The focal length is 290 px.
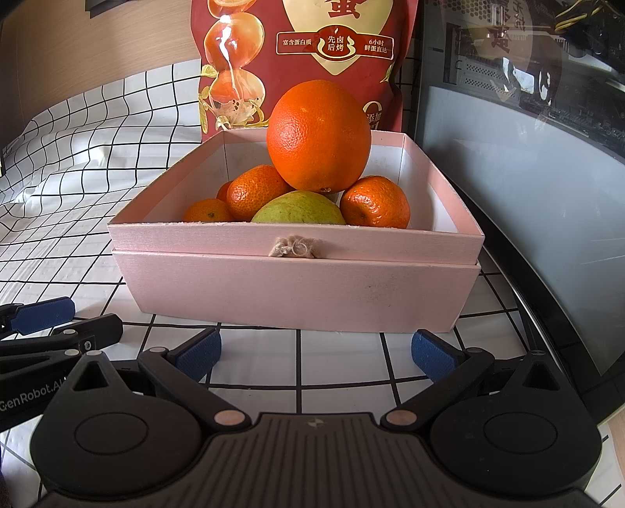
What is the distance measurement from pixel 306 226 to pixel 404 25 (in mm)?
269

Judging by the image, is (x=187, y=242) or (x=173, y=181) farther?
(x=173, y=181)

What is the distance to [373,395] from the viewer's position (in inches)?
5.05

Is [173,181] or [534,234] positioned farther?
[173,181]

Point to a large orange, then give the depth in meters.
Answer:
(318, 136), 0.152 meters

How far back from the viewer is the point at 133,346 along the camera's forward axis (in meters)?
0.145

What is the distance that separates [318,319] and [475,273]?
0.084m

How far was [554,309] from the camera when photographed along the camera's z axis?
4.68 inches

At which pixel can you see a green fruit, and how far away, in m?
(298, 208), 0.156 m

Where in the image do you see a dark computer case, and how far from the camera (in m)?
(527, 156), 0.143 m

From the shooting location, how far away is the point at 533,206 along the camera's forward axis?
0.143m

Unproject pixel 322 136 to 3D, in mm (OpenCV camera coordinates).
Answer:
(3, -70, 152)

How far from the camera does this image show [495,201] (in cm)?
18.6

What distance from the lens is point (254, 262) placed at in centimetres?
13.1

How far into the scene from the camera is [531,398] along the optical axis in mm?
52

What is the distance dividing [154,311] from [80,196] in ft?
1.074

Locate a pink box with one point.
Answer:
[296,289]

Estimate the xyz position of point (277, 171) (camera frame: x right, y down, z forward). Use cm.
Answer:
(-2.6, -6.0, 18.3)

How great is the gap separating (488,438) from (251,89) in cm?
33.0

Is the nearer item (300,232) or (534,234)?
(300,232)

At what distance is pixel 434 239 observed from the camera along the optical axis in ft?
0.389
